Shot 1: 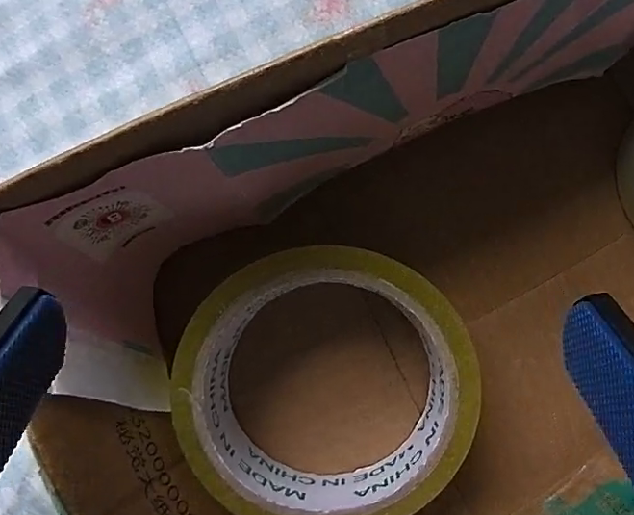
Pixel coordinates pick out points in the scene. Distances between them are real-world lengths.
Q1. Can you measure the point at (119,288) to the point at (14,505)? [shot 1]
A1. 12.6 cm

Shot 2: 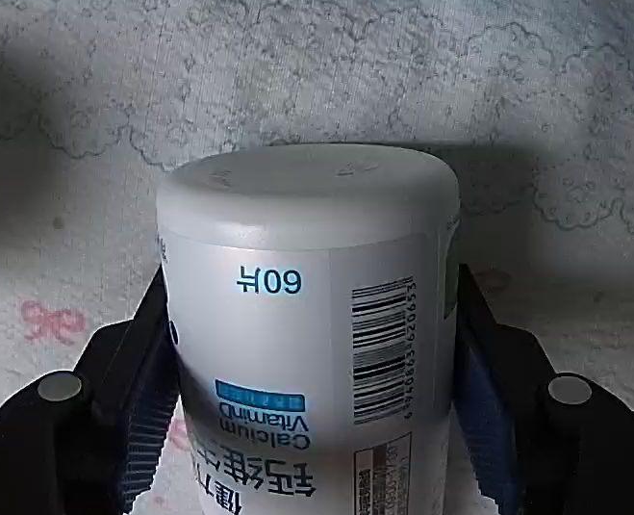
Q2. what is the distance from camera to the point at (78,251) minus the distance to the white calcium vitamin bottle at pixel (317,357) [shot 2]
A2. 4.0 cm

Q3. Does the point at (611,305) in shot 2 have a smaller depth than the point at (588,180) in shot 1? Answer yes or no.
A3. yes

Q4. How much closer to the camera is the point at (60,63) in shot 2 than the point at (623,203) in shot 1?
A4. 9.3 cm

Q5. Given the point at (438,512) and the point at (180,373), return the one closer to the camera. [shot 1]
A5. the point at (180,373)

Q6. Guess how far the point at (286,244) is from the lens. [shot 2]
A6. 8.2 cm

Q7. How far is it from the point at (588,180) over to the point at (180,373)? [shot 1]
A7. 16.5 cm

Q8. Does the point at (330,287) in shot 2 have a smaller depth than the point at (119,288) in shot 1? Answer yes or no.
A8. yes

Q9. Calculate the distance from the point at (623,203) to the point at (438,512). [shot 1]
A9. 14.0 cm

